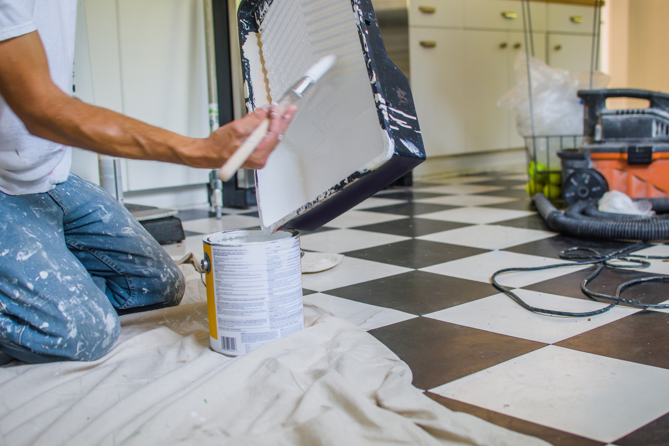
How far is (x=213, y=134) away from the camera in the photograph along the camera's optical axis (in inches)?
29.3

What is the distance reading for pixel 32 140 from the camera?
0.93 metres

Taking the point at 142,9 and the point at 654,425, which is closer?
the point at 654,425

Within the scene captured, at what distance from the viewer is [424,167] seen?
3.27 metres

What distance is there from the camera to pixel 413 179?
310cm

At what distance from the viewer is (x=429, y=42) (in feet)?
10.2

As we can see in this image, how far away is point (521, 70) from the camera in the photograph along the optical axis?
230 centimetres

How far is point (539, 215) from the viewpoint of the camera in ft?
6.45

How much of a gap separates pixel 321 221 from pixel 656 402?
0.51 metres

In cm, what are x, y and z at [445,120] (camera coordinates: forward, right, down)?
(326, 54, -50)

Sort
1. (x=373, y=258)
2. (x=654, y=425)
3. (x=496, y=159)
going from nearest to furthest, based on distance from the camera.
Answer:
(x=654, y=425), (x=373, y=258), (x=496, y=159)

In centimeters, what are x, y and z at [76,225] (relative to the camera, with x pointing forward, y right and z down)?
(109, -42, 0)

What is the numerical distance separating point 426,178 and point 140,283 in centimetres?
225

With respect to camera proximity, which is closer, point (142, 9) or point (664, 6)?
point (142, 9)

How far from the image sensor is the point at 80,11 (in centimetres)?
160

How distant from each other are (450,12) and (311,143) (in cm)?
243

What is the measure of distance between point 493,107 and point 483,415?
2980 millimetres

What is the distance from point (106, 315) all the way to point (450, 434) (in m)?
0.51

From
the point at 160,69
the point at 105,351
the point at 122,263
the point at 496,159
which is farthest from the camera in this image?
the point at 496,159

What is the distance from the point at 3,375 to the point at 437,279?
0.77m

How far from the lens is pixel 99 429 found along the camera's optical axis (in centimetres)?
69

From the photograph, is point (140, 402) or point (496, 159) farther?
point (496, 159)

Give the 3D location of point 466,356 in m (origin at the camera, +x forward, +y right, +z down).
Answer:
(0.88, 0.17, 0.18)
